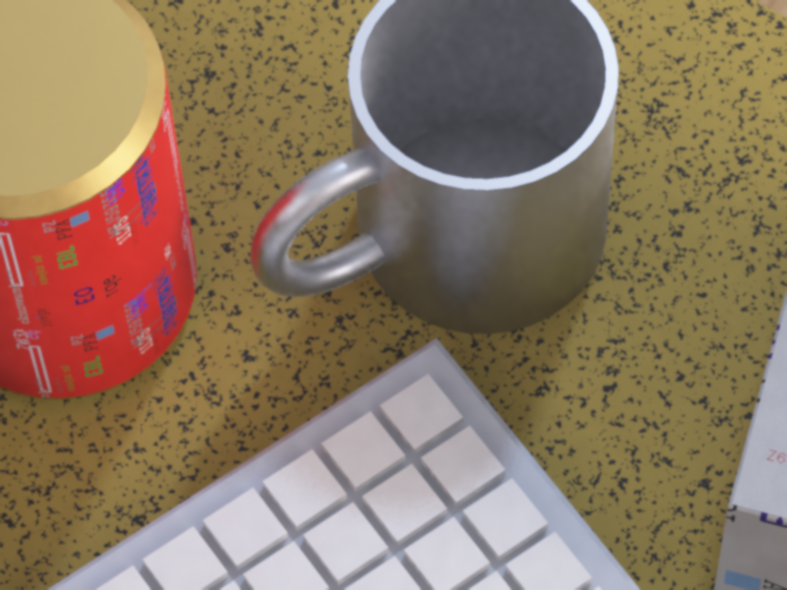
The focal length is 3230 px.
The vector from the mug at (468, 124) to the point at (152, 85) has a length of 14.0 cm.
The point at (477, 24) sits 87.7 cm from the camera.
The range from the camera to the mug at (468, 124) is 92.0 cm.
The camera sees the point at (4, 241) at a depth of 80.3 cm.
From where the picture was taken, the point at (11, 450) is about 88.0 cm away.
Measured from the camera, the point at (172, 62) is 93.7 cm away.
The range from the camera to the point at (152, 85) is 80.6 cm.
